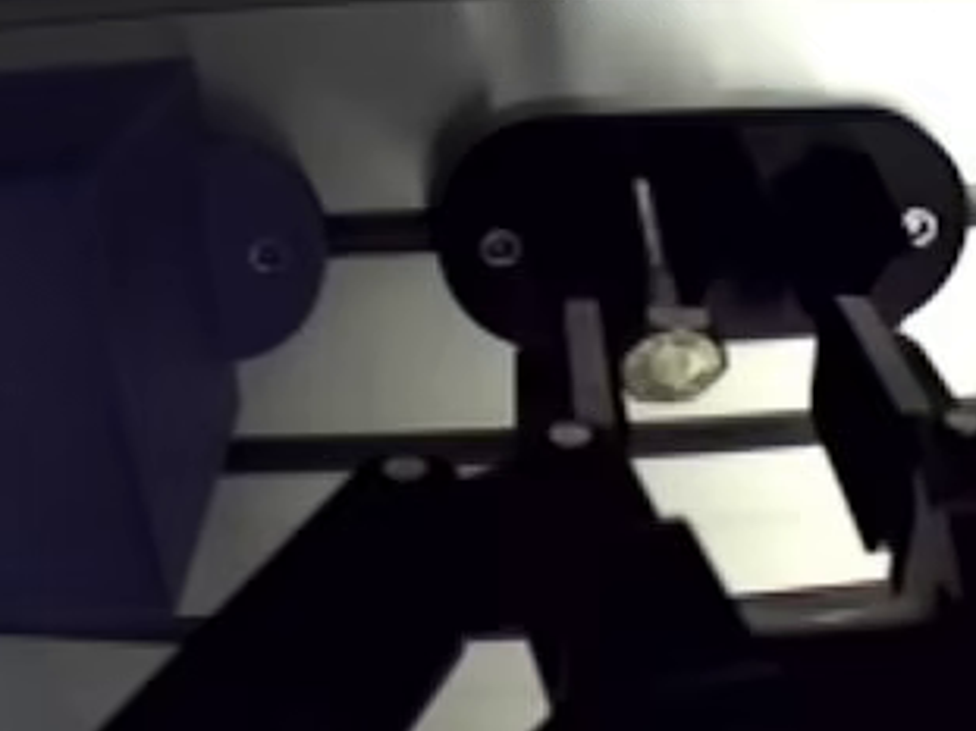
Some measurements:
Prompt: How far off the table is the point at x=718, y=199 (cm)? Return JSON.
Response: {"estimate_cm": 2.2}

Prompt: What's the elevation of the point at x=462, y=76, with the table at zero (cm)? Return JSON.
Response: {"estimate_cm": 0.0}

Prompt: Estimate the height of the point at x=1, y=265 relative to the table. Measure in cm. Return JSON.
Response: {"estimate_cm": 6.9}

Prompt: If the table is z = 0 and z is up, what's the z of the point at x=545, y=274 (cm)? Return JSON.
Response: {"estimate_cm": 1.6}

